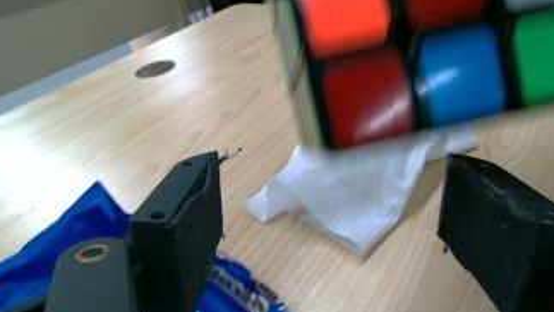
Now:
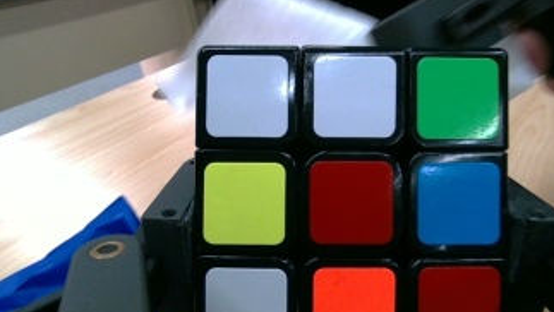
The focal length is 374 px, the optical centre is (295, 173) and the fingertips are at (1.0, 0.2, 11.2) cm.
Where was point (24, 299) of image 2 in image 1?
[0, 296]
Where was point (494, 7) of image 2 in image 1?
out of view
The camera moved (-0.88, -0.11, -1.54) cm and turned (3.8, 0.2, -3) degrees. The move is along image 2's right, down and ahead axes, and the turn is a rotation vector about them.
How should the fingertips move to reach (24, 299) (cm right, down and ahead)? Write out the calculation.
Match in image 1: (0, 296)
Lens distortion: small
Corrected for the turn = (0, 296) rotated by (-3.8, -0.2, 3) degrees = (-16, 308)
Parallax in x = -16 - 24 = -40 px
Pixels from centre = -16 - 295 = -311 px
Depth = (focal length · move right - pixels from centre · move ahead) / parallax = (374 · (-0.88) - (-311) · (-1.54)) / (-40) = (-329.12 - 478.94) / (-40) = -808.06 / (-40) = 20.2 cm
Right of the camera ≈ -14.8 cm
Down from the camera ≈ 6.9 cm
Offset = (right, down, depth) - fingertips = (-14.8, 6.9, 20.2) - (1.0, 0.2, 11.2) = (-15.8, 6.7, 9.0) cm
Between the fingers? no
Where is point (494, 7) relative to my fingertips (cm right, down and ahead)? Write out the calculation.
Match in image 1: out of view, so can't triangulate
Depth ≈ 11.1 cm
Right of the camera = (x - centre x) · depth / focal length = (494 - 295) · 11.1 / 374 = 5.9 cm
Down from the camera = (y - centre y) · depth / focal length = (7 - 173) · 11.1 / 374 = -4.9 cm
Offset = (right, down, depth) - fingertips = (5.9, -4.9, 11.1) - (1.0, 0.2, 11.2) = (4.9, -5.1, -0.1) cm
Between the fingers? no
